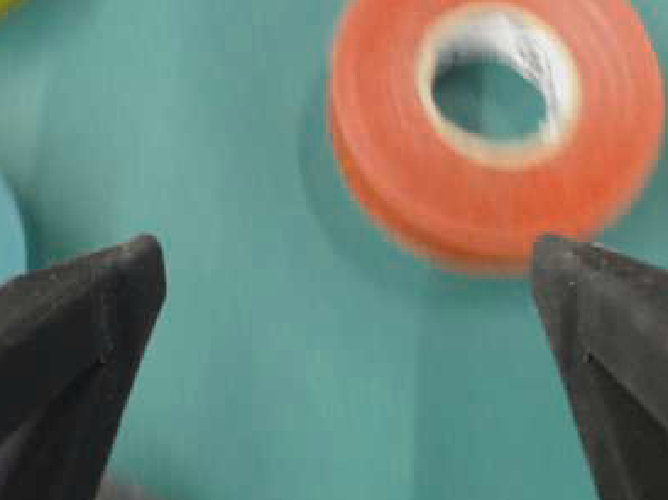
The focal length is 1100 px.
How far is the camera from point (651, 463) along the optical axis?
0.404 ft

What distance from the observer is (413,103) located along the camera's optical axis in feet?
0.787

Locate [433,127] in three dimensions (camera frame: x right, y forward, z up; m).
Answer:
(0.022, 0.238, 0.027)

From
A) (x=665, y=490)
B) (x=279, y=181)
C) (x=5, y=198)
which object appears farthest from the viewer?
(x=279, y=181)

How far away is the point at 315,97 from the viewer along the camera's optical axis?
0.260 metres

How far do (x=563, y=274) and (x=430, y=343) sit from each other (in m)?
0.109

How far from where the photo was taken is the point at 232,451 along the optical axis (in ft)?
0.772

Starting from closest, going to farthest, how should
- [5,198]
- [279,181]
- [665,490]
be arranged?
1. [665,490]
2. [5,198]
3. [279,181]

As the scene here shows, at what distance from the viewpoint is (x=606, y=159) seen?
23.8 centimetres

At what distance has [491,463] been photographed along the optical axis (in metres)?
0.238

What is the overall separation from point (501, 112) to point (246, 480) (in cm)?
10.4

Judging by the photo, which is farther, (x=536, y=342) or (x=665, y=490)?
(x=536, y=342)

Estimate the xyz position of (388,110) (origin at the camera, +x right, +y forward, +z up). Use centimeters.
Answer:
(1.2, 23.9, 3.0)

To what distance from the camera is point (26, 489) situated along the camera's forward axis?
0.125 meters

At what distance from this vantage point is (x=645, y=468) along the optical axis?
12.3 cm

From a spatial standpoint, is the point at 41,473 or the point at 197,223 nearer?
the point at 41,473

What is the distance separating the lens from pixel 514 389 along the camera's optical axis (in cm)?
24.3

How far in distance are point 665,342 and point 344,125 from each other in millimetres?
143

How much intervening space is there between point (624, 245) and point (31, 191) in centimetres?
13.6

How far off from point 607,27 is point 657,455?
0.483 ft

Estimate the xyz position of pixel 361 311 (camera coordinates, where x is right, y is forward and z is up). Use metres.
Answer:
(0.006, 0.246, -0.014)

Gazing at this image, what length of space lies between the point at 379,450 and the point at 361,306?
3.2 centimetres

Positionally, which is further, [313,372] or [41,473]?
[313,372]
